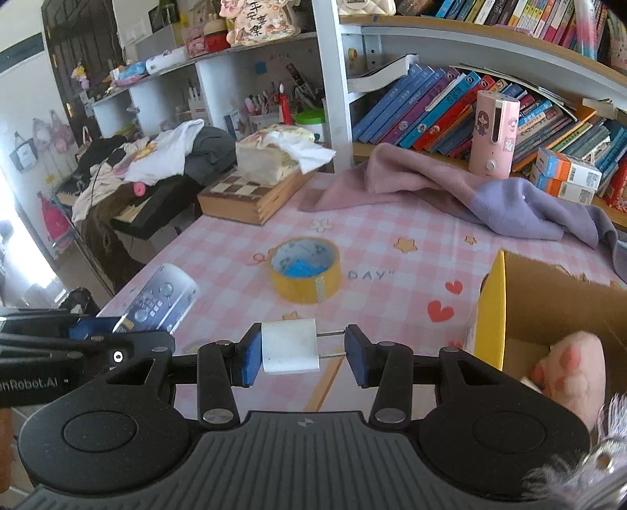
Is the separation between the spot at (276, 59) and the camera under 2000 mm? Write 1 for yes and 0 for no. 1
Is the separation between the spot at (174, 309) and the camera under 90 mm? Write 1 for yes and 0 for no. 0
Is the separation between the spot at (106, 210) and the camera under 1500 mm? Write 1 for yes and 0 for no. 1
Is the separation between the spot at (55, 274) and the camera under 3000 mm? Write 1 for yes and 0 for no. 1
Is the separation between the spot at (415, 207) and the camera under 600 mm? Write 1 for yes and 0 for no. 1
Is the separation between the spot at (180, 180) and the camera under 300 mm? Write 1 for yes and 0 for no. 0
